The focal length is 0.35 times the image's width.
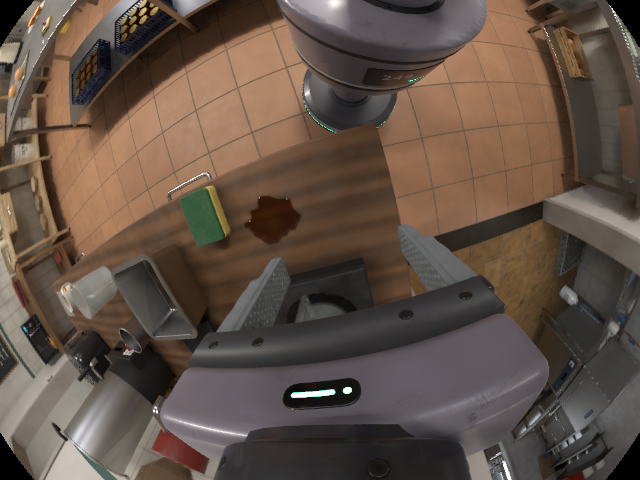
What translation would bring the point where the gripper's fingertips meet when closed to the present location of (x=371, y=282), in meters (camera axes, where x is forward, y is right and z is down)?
(0.227, 0.079, 0.068)

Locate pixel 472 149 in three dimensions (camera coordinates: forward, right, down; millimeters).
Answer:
(1067, 923, -548)

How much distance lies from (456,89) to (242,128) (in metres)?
1.279

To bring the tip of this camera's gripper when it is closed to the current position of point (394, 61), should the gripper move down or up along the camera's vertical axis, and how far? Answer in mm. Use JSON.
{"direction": "up", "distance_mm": 265}

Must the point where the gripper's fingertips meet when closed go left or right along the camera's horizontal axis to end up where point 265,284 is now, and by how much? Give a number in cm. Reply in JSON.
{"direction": "left", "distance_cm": 5.4}

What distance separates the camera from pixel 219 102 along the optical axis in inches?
41.46

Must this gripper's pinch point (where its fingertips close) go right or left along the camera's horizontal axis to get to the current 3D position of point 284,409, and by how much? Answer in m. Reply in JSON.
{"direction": "left", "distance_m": 0.026}

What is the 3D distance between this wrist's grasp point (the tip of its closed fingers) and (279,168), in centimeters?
22.1

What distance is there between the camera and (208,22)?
829mm

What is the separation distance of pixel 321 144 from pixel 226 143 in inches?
41.88

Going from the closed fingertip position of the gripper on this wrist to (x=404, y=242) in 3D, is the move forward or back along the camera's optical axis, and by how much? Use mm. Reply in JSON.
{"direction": "back", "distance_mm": 24}

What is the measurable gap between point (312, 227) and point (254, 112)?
104.2 cm

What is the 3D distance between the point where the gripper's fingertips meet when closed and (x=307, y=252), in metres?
0.215

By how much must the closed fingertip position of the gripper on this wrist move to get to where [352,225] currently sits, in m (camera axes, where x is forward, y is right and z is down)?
(0.189, 0.036, -0.037)

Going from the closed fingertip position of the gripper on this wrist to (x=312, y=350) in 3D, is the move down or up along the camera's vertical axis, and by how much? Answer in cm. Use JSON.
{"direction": "down", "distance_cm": 2.0}

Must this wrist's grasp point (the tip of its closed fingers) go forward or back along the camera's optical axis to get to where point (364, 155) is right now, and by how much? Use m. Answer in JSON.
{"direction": "forward", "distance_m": 0.147}

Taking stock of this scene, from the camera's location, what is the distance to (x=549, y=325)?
51.81 inches

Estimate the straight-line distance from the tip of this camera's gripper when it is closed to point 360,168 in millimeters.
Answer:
204

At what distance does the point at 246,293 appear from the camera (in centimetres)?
13.7

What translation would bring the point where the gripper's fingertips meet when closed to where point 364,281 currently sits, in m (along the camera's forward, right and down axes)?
(0.181, 0.056, 0.057)
